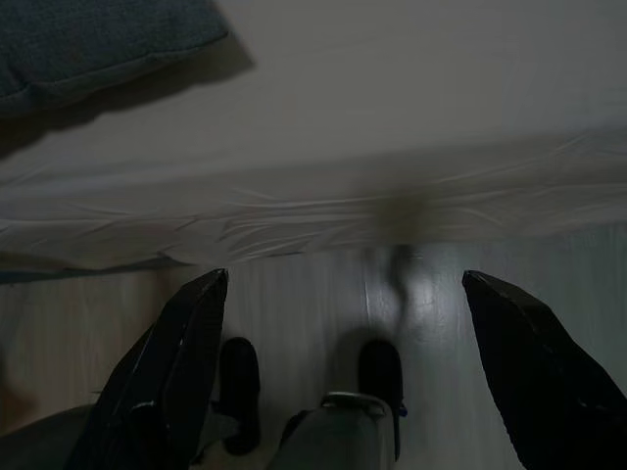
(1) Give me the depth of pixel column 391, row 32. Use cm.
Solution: About 29.3 centimetres.
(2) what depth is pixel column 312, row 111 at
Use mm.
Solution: About 288 millimetres.
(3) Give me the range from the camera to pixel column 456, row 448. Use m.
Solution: About 0.610 metres.
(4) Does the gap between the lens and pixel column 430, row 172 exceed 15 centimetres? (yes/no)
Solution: Yes.
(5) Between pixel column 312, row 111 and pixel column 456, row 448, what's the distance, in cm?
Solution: About 57.6 centimetres.
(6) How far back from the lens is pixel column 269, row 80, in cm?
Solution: About 29.8 centimetres.
